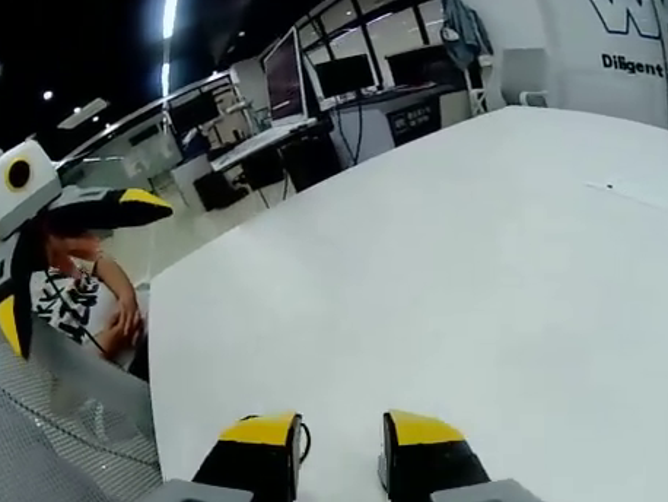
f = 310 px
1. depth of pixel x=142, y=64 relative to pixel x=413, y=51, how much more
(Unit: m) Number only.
0.48
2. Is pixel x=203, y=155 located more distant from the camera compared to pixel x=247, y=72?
Nope
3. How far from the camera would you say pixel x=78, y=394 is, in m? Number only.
0.18
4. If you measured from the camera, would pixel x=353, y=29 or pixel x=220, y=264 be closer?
pixel x=220, y=264
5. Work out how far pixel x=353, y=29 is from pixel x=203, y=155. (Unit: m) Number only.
2.78
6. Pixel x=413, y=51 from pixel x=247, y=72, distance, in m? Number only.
3.40
